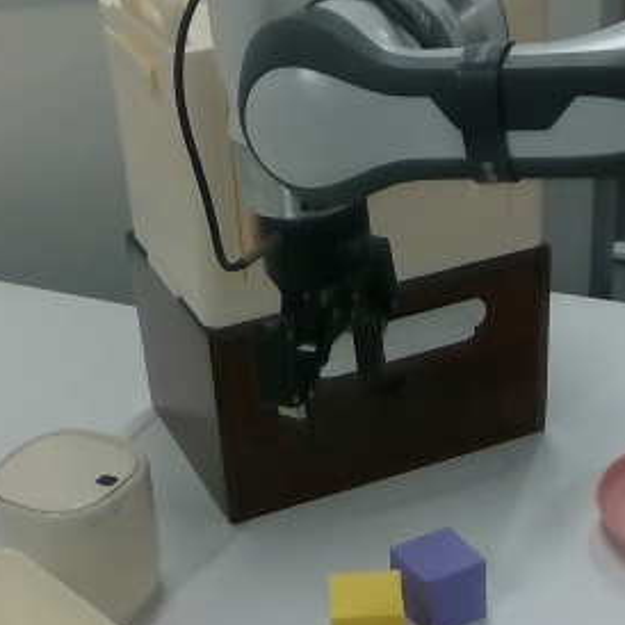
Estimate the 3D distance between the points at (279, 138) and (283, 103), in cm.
1.9
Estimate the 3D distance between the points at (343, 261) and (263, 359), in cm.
8.2
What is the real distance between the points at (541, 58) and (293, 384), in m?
0.32
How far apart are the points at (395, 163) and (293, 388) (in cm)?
23.9
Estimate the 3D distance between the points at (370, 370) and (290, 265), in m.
0.15
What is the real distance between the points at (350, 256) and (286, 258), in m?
0.04
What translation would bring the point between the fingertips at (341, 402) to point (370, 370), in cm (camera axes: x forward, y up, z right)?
2.7, 2.4, 2.3
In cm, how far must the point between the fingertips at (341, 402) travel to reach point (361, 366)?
4.4
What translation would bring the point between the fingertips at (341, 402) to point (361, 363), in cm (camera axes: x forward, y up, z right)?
2.8, 2.9, 1.6
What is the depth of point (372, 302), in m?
0.97
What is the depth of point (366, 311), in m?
0.97
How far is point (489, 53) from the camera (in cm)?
67.0
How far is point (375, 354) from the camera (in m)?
1.01
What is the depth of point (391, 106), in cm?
69.1
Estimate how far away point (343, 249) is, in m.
0.89
